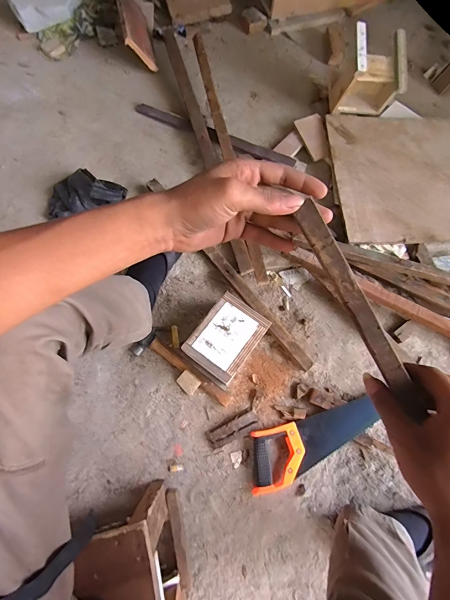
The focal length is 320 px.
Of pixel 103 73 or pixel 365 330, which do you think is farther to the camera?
pixel 103 73

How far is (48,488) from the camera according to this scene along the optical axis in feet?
1.220

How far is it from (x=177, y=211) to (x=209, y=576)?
2.406 ft

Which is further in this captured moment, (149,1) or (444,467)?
(149,1)

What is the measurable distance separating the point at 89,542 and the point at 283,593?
16.78 inches

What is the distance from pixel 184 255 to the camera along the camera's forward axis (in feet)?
2.596

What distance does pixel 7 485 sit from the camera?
31.5 centimetres

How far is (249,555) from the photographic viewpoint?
2.155 ft

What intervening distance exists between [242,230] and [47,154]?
81.0 cm

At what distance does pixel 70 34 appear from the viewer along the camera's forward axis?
3.172 feet

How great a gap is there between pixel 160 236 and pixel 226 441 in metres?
0.567

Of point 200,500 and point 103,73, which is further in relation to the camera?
point 103,73

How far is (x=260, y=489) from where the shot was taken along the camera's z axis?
0.669m

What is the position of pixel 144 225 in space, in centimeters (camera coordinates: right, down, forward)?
(-6.7, -6.1, 26.6)

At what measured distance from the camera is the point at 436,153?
2.896ft

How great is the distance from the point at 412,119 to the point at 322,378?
776 mm

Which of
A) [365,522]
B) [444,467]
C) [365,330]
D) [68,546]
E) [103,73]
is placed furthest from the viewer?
[103,73]

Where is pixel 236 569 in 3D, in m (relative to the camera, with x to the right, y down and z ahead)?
(0.023, 0.545, 0.654)

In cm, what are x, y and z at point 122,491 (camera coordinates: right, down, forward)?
(-21.6, 40.4, 68.2)

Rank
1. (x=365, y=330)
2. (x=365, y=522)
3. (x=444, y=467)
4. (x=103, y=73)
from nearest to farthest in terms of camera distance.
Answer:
(x=444, y=467) → (x=365, y=330) → (x=365, y=522) → (x=103, y=73)

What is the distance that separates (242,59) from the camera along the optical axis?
1024mm

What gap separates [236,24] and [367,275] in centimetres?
92.2

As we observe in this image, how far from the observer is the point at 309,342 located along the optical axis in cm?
77.9
